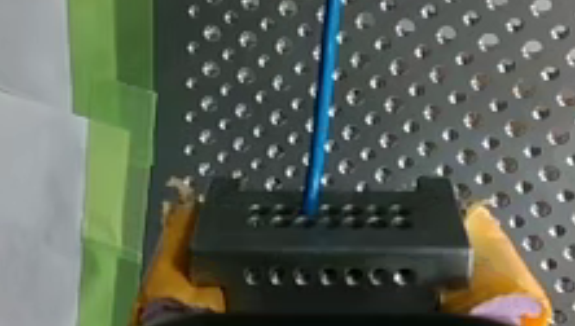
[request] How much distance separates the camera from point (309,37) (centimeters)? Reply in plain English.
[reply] I'd estimate 39.0 cm.
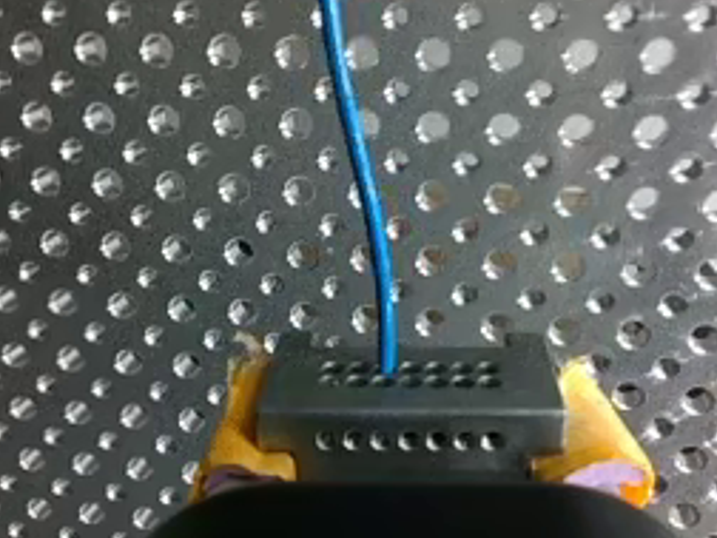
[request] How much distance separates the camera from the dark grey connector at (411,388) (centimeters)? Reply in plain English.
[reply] I'd estimate 12.9 cm.
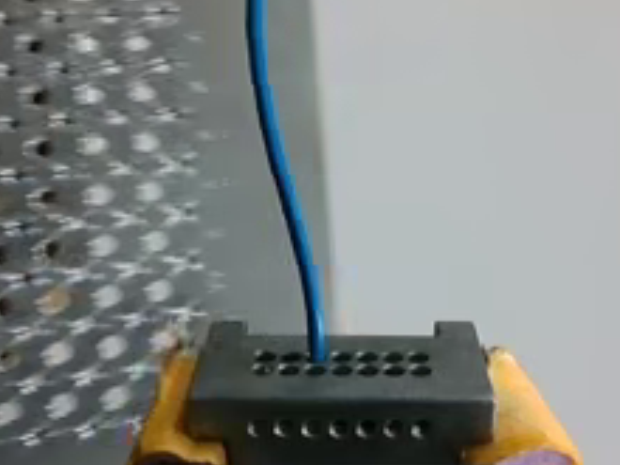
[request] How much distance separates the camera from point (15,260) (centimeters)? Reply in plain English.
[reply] I'd estimate 32.8 cm.
